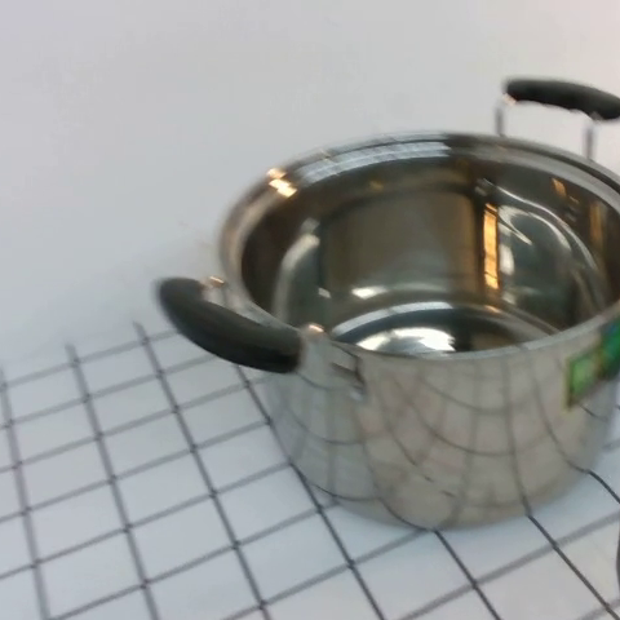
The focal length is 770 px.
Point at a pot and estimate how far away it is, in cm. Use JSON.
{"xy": [433, 287], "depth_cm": 52.8}
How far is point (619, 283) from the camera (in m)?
0.42
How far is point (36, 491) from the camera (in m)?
0.46
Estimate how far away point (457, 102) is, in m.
0.62
